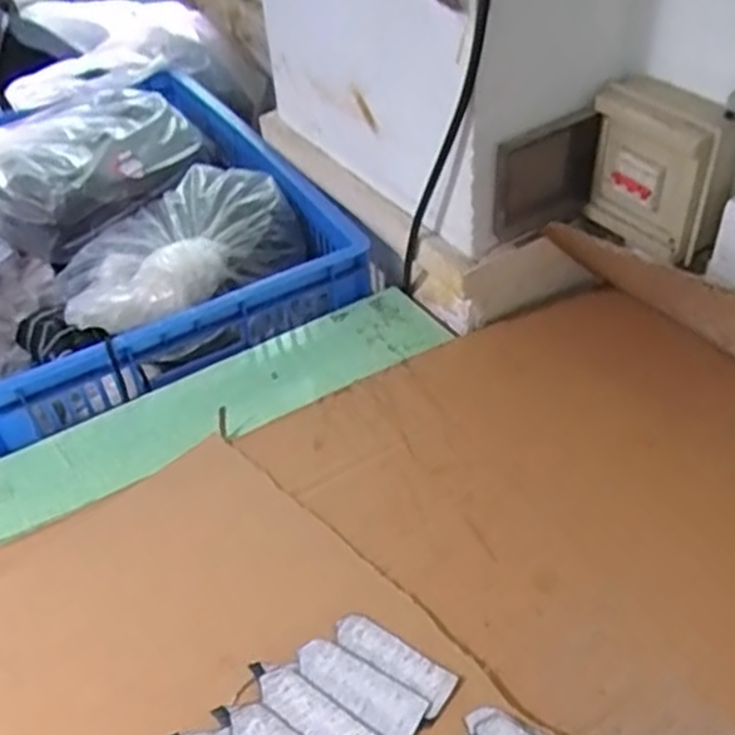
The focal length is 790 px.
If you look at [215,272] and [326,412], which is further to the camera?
[215,272]

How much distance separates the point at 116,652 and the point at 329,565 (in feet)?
0.59

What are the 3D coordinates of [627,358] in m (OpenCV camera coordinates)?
(0.282, -0.010, 0.856)

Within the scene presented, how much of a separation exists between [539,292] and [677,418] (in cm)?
22.6

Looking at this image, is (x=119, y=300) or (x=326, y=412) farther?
(x=119, y=300)

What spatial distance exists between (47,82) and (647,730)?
120.3 centimetres

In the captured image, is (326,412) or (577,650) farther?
(326,412)

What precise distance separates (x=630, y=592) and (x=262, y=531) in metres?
0.31

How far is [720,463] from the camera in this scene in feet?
2.45

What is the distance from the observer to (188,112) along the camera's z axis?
1.25 metres

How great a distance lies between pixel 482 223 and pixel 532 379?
168 mm

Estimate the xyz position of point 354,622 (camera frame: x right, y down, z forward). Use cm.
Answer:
(-1.0, 19.9, 62.0)

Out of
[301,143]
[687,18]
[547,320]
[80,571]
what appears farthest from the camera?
[301,143]

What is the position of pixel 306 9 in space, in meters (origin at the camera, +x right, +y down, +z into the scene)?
(-0.071, -0.421, 0.932)

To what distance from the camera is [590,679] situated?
0.58 metres

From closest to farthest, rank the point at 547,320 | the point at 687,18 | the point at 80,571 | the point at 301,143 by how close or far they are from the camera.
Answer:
the point at 80,571 < the point at 687,18 < the point at 547,320 < the point at 301,143

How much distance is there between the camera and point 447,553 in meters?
0.68

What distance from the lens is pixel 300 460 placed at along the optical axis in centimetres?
76.9

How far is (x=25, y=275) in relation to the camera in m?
1.12

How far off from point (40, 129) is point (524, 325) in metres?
0.73

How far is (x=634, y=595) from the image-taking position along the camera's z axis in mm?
635

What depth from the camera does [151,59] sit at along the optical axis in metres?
1.32

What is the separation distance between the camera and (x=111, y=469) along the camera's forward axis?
78.9 cm
